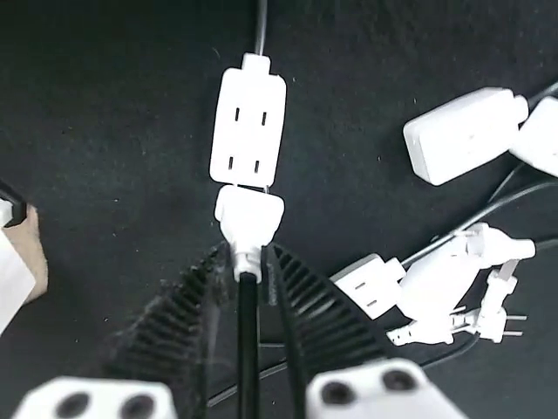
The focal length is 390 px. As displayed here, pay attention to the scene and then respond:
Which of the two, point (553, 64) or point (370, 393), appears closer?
point (370, 393)

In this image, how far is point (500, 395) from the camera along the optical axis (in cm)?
30.8

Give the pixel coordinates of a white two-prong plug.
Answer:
(248, 219)

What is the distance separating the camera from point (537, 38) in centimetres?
18.9

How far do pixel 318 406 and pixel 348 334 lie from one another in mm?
23

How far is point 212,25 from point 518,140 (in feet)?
0.511

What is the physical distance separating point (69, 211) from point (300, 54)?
13.8cm

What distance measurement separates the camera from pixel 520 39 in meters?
0.188

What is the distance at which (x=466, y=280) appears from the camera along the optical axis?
227 mm

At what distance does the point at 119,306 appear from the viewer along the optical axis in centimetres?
23.1

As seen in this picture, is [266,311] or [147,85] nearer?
[147,85]

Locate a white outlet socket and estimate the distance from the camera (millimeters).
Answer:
(249,118), 174 millimeters

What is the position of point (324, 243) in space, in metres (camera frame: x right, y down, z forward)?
(0.029, 0.023, 0.229)

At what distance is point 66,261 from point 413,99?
0.199 metres

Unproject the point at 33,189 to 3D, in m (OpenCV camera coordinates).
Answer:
(-0.118, -0.007, 0.195)

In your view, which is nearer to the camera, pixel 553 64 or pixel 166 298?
pixel 166 298

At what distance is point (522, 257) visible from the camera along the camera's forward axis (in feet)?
0.736

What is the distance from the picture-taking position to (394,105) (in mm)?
196

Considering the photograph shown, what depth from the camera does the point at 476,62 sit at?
19.1 centimetres

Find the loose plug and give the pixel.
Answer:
[493,305]
